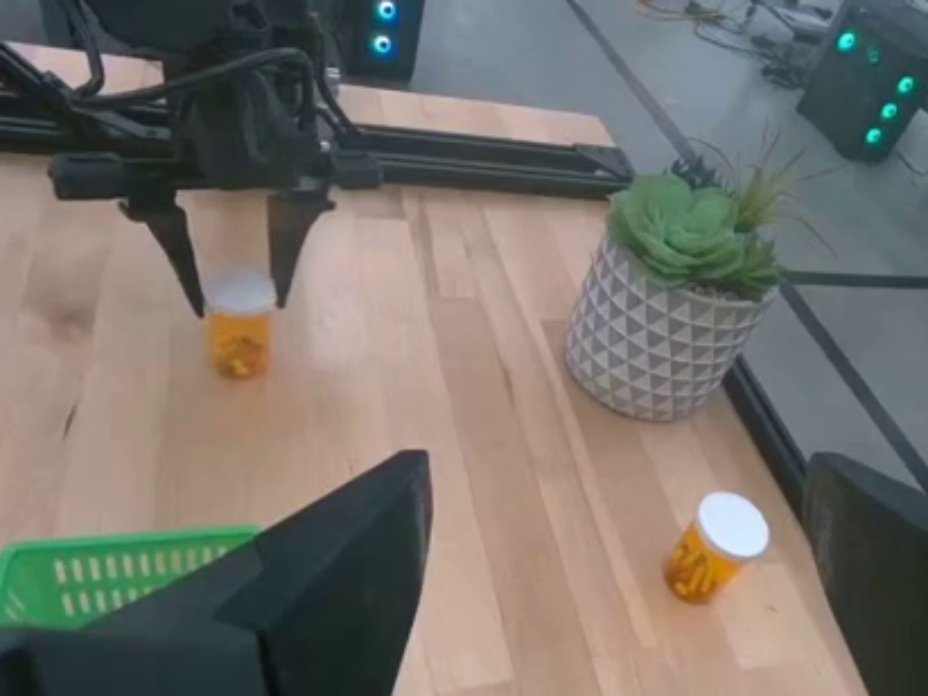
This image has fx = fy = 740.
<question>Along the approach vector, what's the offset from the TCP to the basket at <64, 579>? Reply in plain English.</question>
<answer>Looking down the gripper's axis, the fingertips are behind the basket at <64, 579> by 188 mm.</answer>
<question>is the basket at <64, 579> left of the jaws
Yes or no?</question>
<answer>yes</answer>
